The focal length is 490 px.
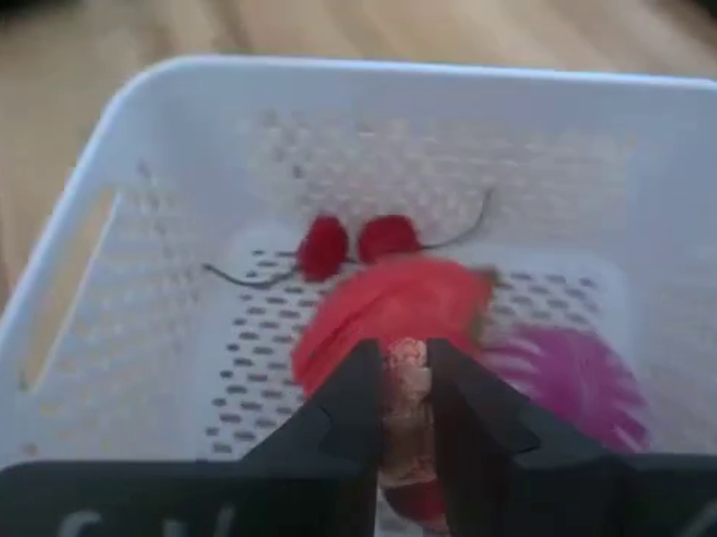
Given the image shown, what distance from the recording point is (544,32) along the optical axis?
0.269m

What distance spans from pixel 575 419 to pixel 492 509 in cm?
7.8

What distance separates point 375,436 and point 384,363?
0.110ft

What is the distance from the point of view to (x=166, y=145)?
16.3cm

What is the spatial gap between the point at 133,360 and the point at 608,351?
148mm

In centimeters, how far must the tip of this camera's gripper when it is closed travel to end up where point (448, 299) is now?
4.5

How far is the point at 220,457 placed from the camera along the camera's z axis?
17.6 cm

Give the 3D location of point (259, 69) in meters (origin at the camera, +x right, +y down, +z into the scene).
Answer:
(-0.031, -0.062, 0.150)

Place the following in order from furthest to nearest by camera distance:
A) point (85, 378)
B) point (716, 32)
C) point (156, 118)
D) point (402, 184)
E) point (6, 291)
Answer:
point (716, 32) → point (6, 291) → point (402, 184) → point (156, 118) → point (85, 378)

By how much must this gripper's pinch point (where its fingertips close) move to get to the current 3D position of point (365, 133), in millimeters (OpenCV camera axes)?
(-8, -65, 56)

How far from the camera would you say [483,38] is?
270mm

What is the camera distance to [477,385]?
0.080 meters

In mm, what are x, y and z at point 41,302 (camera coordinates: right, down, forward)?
(-80, 9, 122)

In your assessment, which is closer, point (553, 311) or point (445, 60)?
point (553, 311)

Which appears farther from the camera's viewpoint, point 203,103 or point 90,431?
point 203,103

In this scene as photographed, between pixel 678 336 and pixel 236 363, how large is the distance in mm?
160

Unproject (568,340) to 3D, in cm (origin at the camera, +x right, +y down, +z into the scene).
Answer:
(6.4, 2.2, 14.6)

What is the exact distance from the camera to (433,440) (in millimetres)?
92

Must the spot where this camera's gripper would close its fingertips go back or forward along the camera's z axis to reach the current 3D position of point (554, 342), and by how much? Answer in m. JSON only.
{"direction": "forward", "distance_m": 0.037}

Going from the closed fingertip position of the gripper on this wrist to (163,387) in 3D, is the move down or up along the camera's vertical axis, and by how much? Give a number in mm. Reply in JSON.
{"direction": "down", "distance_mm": 24}

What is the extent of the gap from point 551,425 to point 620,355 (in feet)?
0.446

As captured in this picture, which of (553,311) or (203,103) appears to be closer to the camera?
(203,103)

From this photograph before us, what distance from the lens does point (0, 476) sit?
0.113 ft

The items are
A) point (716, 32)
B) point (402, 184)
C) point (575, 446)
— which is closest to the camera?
point (575, 446)

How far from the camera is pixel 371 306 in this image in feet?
0.492

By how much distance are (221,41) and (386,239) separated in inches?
7.10

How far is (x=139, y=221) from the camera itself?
155mm
